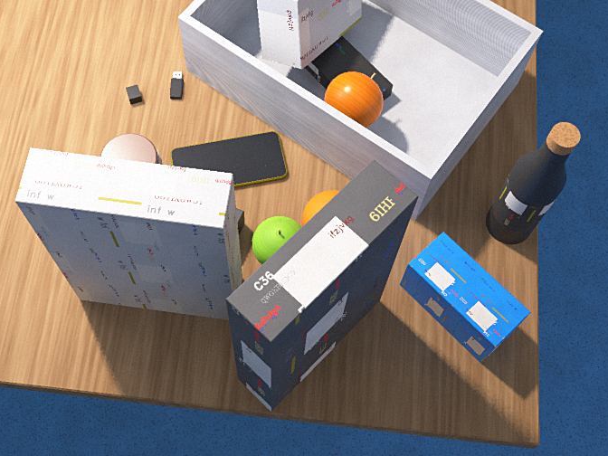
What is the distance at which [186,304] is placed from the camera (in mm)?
1006

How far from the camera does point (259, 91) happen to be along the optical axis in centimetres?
109.5

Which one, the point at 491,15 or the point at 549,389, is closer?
the point at 491,15

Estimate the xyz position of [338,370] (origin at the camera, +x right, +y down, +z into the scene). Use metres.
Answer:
(0.042, 0.171, 1.024)

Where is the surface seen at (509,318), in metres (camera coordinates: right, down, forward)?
(0.234, 0.104, 0.979)

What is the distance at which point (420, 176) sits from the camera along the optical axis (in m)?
1.007

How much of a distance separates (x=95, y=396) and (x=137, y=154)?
300 mm

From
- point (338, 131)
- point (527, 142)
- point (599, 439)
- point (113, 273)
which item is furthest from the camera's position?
point (599, 439)

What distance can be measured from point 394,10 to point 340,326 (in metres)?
0.502

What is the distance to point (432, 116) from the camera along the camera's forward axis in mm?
1164

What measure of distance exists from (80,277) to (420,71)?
1.797ft

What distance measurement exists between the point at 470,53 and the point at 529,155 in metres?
0.278

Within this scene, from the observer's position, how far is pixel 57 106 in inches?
45.43

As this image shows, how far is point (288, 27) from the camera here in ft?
3.521

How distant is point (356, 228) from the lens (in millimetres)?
766

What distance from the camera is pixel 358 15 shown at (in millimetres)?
1188

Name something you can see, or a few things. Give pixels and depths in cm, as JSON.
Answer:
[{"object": "USB stick", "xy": [176, 86], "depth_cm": 116.3}, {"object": "box", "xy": [462, 297], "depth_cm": 98.7}, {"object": "bottle", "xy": [532, 186], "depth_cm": 96.2}]
